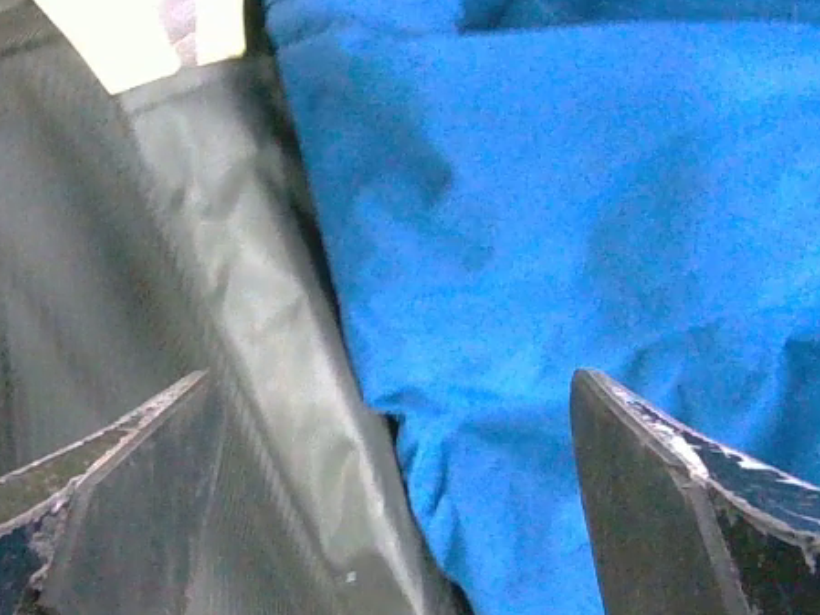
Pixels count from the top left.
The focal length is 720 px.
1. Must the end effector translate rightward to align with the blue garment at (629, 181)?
yes
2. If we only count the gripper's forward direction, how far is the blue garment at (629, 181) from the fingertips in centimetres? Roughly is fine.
10 cm
